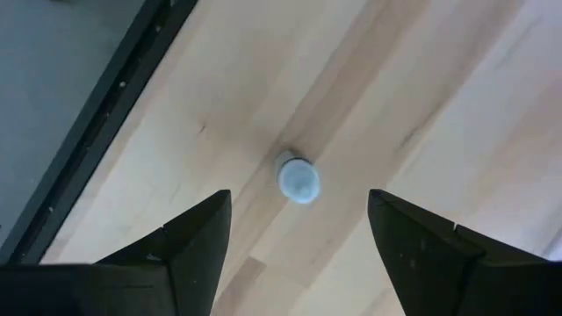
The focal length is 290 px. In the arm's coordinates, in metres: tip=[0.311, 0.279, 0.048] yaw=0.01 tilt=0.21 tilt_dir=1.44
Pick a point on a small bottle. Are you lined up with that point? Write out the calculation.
Small bottle: pixel (297, 174)
Spot straight below the gripper: (302, 194)
Error right in the picture: about -0.002 m
Error up in the picture: about 0.009 m
Picture right, in the arm's axes = (cos(yaw), sin(yaw)) = (cos(0.01), sin(0.01)) = (1.000, 0.010)
Picture up, in the arm's axes = (-sin(yaw), cos(yaw)) = (-0.010, 1.000)
Move = error right * picture right + error up * picture up = -0.002 * (1.000, 0.010) + 0.009 * (-0.010, 1.000) = (-0.002, 0.009) m
Goal = tip + move = (0.311, 0.279) + (-0.002, 0.009) = (0.309, 0.288) m
Distance to move = sqrt((-0.002)^2 + 0.009^2) = 0.009 m
Lined up (within 0.02 m)? 0.009 < 0.02, so yes
